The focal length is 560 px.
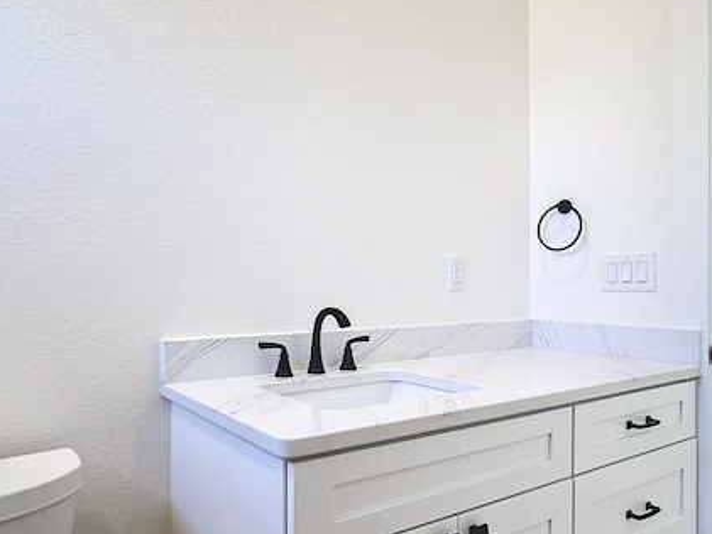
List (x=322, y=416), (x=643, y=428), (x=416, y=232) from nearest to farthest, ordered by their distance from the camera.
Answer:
1. (x=322, y=416)
2. (x=643, y=428)
3. (x=416, y=232)

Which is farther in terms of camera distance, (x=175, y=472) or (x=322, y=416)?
(x=175, y=472)

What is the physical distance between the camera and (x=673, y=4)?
168 cm

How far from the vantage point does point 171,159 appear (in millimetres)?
1278

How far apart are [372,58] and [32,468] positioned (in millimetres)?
1348

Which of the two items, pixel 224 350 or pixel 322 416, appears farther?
pixel 224 350

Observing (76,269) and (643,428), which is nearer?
(76,269)

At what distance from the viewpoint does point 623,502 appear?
1.38 metres

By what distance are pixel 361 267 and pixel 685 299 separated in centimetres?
89

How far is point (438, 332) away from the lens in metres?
1.76

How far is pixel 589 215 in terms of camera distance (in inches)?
74.6

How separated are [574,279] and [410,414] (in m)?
1.15

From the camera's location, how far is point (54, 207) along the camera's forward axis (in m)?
1.12

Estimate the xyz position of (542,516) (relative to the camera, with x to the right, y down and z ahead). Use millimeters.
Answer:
(374, 510, 1188)

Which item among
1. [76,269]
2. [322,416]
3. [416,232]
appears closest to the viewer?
[322,416]

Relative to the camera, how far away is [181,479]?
1.19m

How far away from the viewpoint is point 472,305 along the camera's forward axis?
6.15 ft

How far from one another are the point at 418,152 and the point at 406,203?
6.5 inches

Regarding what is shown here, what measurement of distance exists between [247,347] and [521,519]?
70cm

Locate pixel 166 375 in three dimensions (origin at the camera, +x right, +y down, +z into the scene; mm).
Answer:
(-429, 246, 1226)

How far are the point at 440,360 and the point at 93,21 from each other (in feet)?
4.12

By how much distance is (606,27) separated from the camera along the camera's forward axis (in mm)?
1862

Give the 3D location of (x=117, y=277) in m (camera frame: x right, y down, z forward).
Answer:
(-0.53, 0.02, 1.19)
